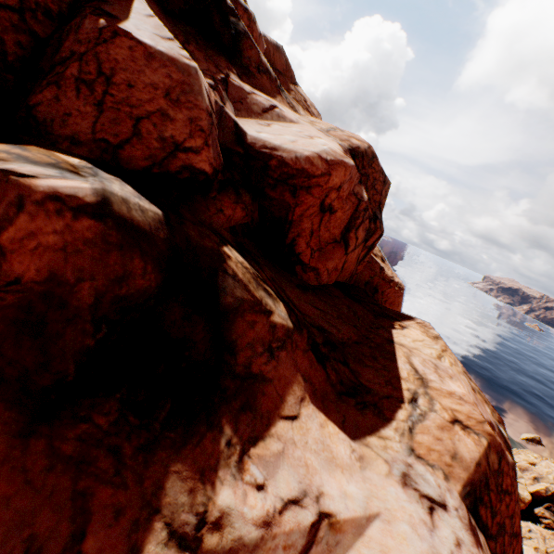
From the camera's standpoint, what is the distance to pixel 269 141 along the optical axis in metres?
11.2

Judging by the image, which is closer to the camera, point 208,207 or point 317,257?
point 208,207

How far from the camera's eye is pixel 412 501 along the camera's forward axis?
286 inches

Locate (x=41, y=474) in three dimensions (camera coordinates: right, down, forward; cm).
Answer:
(-369, 309, 460)

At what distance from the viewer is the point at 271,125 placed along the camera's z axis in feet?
43.6

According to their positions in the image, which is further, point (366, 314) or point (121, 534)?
point (366, 314)

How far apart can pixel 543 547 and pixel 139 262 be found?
118 feet

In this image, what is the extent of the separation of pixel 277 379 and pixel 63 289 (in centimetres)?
542

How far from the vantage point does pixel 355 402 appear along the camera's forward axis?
9244 millimetres

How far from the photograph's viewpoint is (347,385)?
9686 mm

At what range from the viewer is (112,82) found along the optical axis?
26.4ft

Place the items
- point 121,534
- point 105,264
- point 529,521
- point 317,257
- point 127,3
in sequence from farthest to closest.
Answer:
1. point 529,521
2. point 317,257
3. point 127,3
4. point 105,264
5. point 121,534

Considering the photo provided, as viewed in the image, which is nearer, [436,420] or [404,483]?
[404,483]

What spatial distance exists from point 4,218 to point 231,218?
20.7 ft

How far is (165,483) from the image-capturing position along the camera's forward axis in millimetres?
5340

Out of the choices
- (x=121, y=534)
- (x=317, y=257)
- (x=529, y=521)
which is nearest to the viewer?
(x=121, y=534)

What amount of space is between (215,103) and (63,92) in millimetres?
4840

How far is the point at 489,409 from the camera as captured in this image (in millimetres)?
11986

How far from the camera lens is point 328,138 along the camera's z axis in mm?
14348

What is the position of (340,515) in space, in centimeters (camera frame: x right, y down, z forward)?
(138, 520, 640)

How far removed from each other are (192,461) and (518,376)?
84.3 m

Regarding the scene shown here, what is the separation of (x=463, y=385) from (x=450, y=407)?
2.06m

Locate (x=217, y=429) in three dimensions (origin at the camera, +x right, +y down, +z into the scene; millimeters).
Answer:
(-1297, 3338, 6464)
